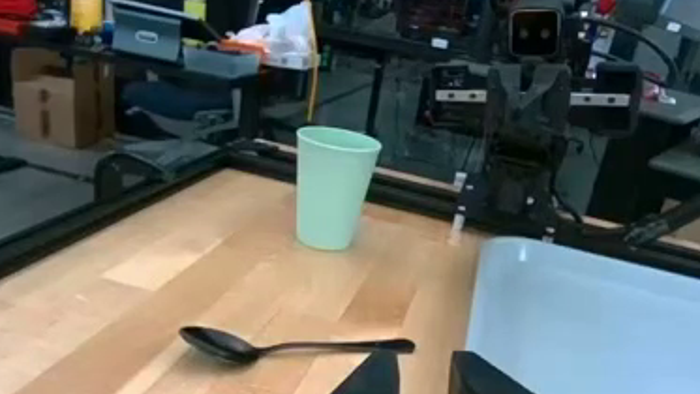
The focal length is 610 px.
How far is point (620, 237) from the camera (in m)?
0.71
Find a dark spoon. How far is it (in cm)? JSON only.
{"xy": [220, 344], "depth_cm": 39.8}
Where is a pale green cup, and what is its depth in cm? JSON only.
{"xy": [336, 152], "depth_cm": 56.4}
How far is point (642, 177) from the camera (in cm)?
104.7
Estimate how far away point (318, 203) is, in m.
0.59
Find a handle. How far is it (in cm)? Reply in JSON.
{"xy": [329, 344], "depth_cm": 44.3}
